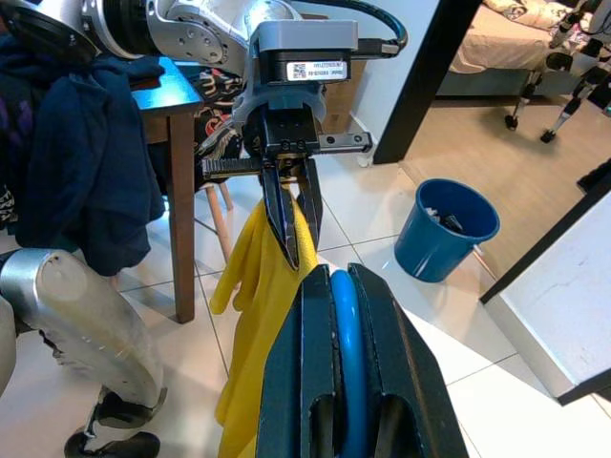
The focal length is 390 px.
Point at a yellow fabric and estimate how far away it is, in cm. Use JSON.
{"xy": [255, 264], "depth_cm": 35.0}
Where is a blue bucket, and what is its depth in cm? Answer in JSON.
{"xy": [430, 250], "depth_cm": 124.0}
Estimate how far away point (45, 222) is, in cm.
56.5
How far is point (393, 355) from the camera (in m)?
0.069
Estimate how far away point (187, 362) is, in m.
1.001
